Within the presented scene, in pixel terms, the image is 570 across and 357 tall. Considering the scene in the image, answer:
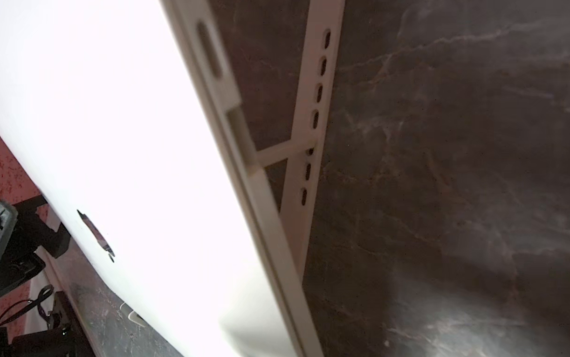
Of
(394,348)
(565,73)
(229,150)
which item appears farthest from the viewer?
(394,348)

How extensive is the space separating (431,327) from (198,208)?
11.6 cm

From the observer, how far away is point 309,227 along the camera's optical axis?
17.8cm

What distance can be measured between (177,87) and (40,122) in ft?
0.410

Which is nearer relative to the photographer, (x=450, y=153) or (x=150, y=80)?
(x=150, y=80)

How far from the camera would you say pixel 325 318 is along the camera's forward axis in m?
0.166

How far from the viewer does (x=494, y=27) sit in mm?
130

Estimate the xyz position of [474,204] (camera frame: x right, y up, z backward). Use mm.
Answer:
(77, -10, -126)

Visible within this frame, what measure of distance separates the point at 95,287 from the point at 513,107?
18.34 inches

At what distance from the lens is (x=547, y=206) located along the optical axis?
0.364ft

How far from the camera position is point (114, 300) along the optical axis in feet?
1.179

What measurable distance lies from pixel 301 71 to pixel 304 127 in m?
0.032

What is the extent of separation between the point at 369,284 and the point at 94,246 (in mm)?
190

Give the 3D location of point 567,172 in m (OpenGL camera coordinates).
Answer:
(0.098, 0.001, -0.109)

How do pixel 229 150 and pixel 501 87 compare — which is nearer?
pixel 229 150

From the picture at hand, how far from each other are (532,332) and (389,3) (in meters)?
0.147

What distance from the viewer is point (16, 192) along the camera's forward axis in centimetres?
60.7

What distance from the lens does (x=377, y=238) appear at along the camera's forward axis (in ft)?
0.498

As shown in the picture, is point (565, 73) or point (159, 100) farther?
point (565, 73)

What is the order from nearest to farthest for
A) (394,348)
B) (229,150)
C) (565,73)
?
(229,150) < (565,73) < (394,348)

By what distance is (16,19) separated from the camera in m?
0.091

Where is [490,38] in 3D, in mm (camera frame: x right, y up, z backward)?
(82, 51, -131)

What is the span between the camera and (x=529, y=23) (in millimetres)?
123
